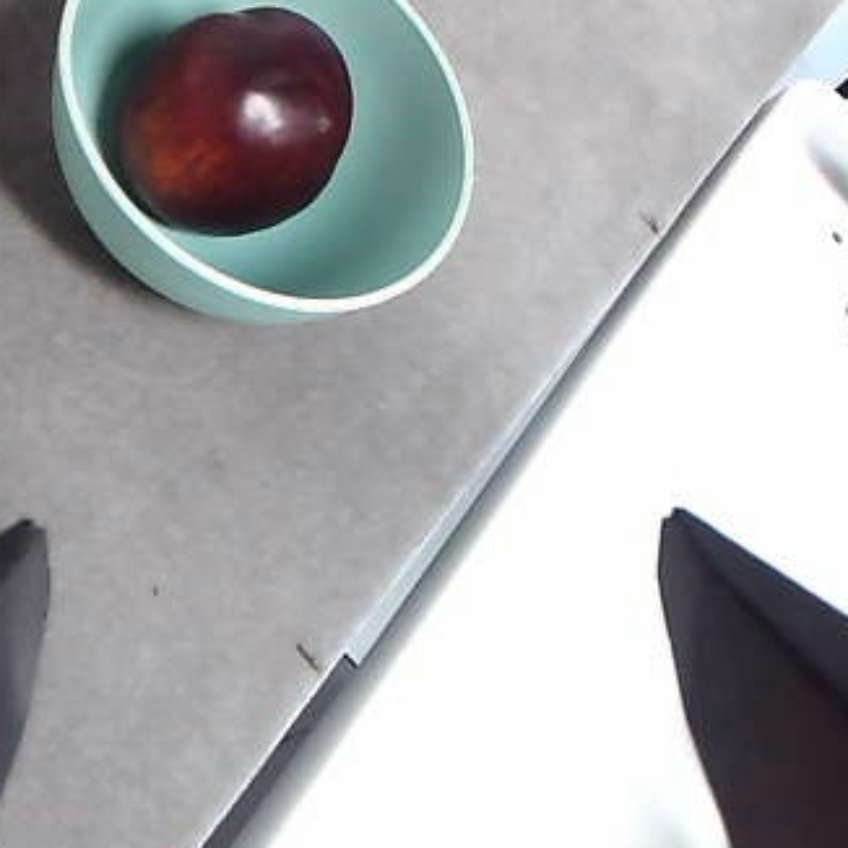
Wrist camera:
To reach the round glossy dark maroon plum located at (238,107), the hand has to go left.
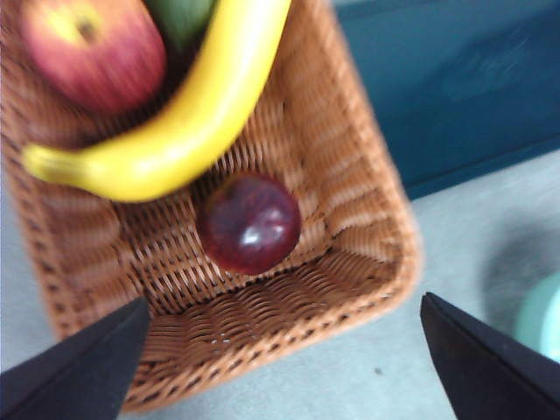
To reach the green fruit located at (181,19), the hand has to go left.
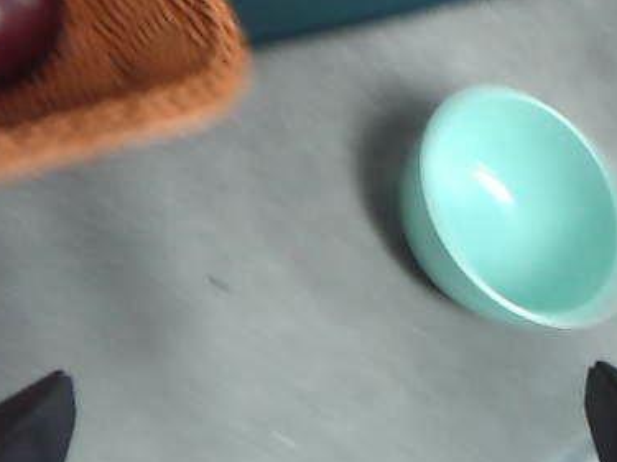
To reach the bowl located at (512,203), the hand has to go right.
